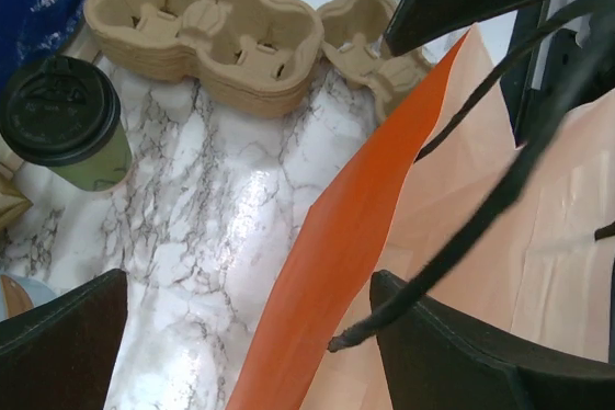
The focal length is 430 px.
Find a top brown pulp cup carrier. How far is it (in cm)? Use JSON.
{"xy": [158, 19], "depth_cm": 43.2}
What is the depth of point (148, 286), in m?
0.400
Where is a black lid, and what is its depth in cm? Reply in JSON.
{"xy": [58, 115], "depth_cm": 31.6}
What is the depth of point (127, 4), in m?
0.413
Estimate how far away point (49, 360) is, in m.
0.096
